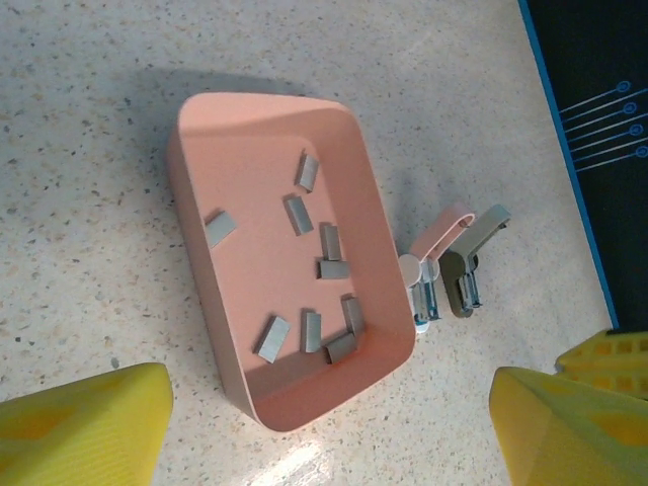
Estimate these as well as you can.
Q1. Any idea how far the staples at pixel [301, 213] is from the surface at [646, 159]?
A1. The actual distance between the staples at pixel [301, 213] and the surface at [646, 159] is close to 65.0 centimetres.

Q2. What's the range from the camera to the salmon-pink tray at pixel [199, 265]?
A2. Relative to the camera, the salmon-pink tray at pixel [199, 265] sits at a depth of 20.8 centimetres.

Q3. Find the distance between the staples at pixel [301, 213] and the camera.
A3. The staples at pixel [301, 213] have a depth from the camera of 27.4 centimetres.

Q4. Tell me the distance between the camera and the pale pink stapler at pixel [435, 252].
A4. The estimated depth of the pale pink stapler at pixel [435, 252] from the camera is 32.6 centimetres.

Q5. what depth is the surface at [399, 247] at
A5. The camera sees the surface at [399, 247] at a depth of 34.3 centimetres.

Q6. Which has the larger distance to the camera, the surface at [427, 90] or the surface at [646, 159]?
A6. For the surface at [427, 90] versus the surface at [646, 159], the deeper object is the surface at [646, 159].

Q7. What's the distance to the surface at [621, 356] from the camera position?
A7. The distance from the camera to the surface at [621, 356] is 23.2 centimetres.

Q8. How far is the surface at [263, 267] from me, looking through this camera?
A8. The camera is separated from the surface at [263, 267] by 25.2 centimetres.

